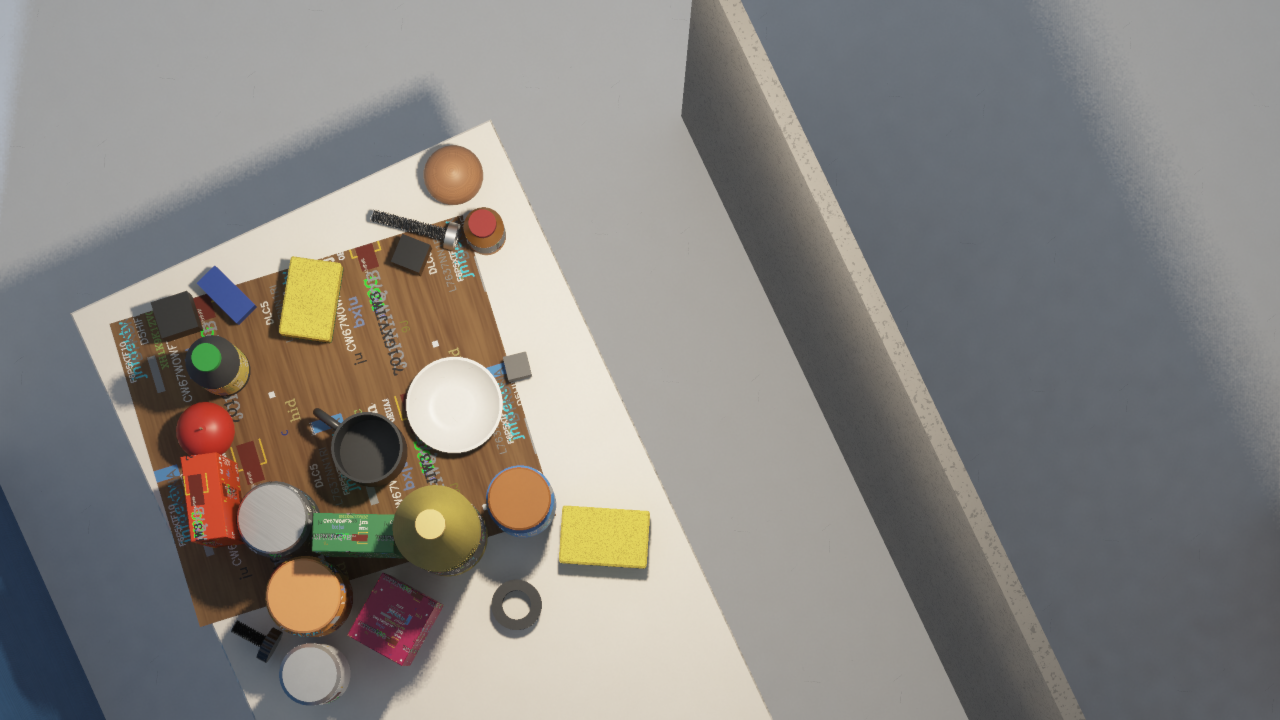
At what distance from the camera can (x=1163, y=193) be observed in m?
4.10

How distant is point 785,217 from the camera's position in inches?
136.41

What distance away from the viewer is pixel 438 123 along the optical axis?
410.9 cm

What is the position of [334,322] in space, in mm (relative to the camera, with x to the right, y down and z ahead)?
(-341, -42, 3440)

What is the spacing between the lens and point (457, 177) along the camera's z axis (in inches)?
133.72

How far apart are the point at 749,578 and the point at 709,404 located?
9.25 inches

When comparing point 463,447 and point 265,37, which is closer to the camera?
point 463,447

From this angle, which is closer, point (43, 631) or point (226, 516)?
point (226, 516)

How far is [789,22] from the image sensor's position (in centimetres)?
412.4

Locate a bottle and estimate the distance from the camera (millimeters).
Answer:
[485,231], 3354 millimeters

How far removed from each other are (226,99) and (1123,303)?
1222mm

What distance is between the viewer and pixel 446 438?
11.236 ft

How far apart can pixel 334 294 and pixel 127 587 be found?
31.71 inches

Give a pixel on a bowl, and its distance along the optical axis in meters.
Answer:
(454,404), 3.433 meters

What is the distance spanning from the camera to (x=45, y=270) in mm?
4088

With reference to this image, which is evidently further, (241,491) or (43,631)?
(43,631)

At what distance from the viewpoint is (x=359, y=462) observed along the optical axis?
3426mm

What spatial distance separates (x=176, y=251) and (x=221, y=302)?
2.249 ft

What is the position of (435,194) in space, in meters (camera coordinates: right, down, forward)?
(-0.226, -0.183, 3.413)
